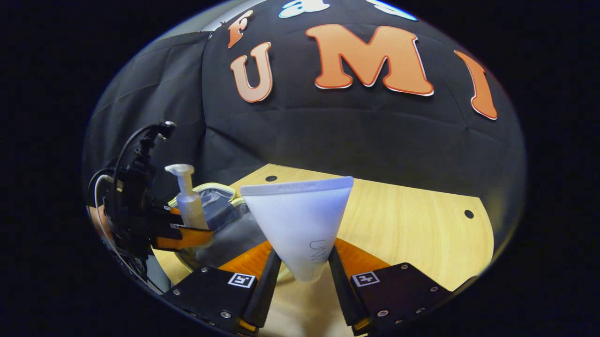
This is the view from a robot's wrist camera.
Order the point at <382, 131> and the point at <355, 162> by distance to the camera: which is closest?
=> point at <382, 131>
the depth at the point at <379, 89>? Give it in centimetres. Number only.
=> 16.8
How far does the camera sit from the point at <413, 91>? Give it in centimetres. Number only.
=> 14.0
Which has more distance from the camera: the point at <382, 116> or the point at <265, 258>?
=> point at <382, 116>
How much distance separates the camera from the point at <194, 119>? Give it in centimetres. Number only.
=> 51.3
